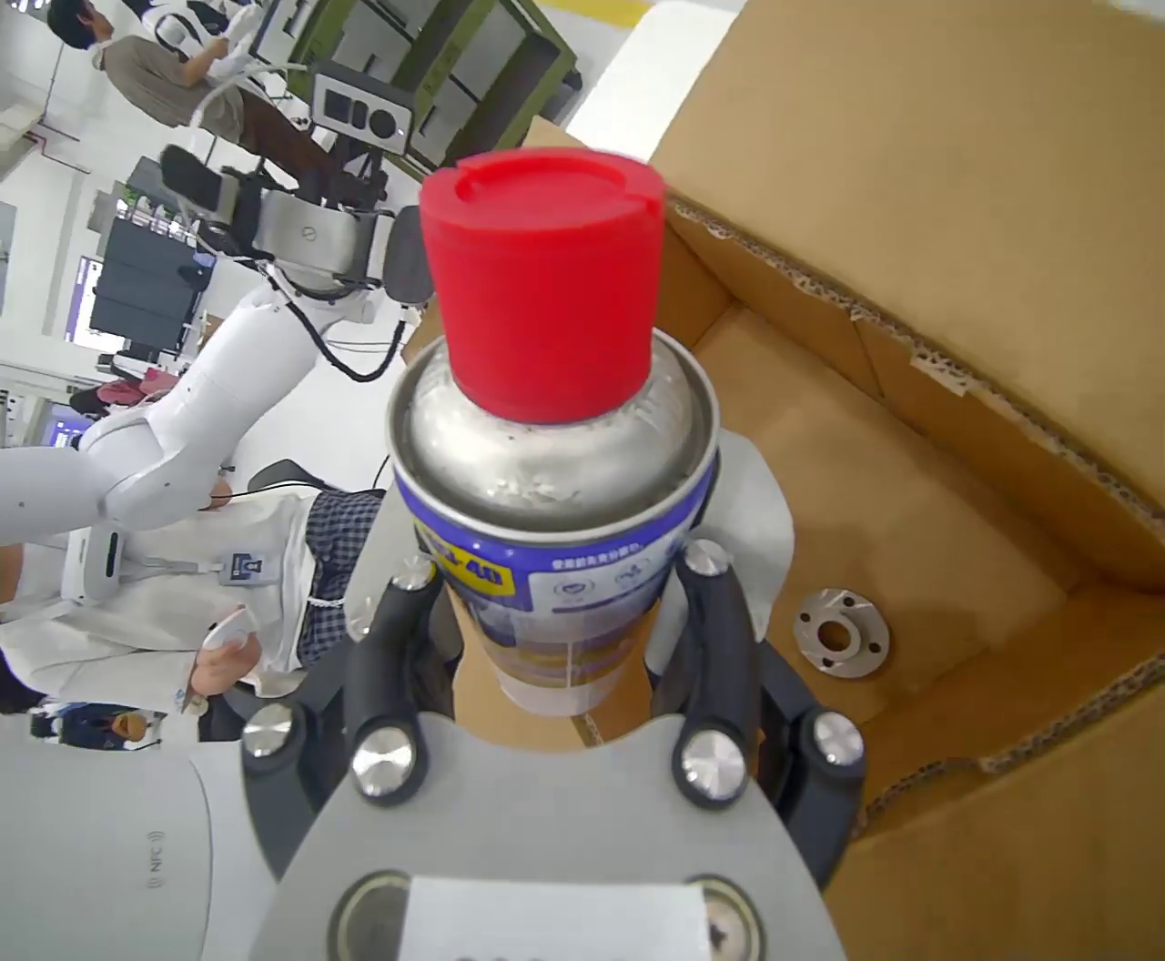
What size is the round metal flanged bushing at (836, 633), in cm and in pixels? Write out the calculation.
True size: about 5.7 cm
Endpoints: (794, 633), (889, 633)
Apparent size = 889 - 794 = 95 px
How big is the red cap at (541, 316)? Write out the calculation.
True size: about 4.2 cm
Endpoints: (541, 148), (541, 423)
Apparent size = 423 - 148 = 275 px
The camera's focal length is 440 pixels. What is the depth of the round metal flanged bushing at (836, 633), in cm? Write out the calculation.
Distance = focal length * true size / apparent size = 440 * 5.7 / 95 = 26.4 cm
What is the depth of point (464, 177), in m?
0.06
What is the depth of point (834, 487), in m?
0.29
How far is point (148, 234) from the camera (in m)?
3.93
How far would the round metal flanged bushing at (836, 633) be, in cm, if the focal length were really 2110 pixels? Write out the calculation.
Distance = focal length * true size / apparent size = 2110 * 5.7 / 95 = 126.6 cm
